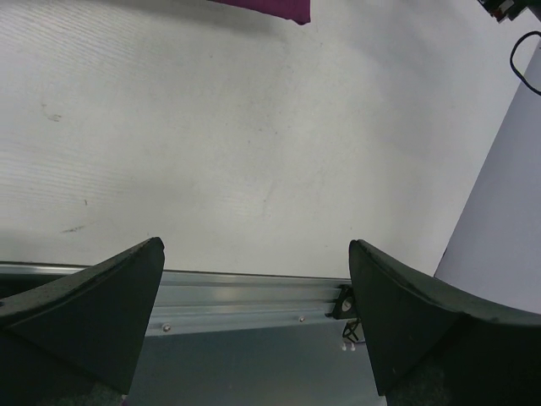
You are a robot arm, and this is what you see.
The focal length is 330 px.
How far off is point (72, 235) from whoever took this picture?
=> It's about 12.6 inches away.
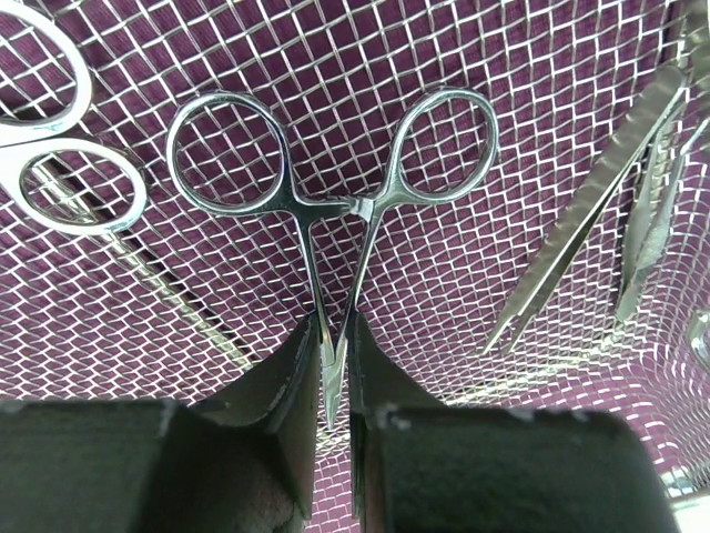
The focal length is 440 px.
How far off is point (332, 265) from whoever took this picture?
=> It's about 5.1 inches away.
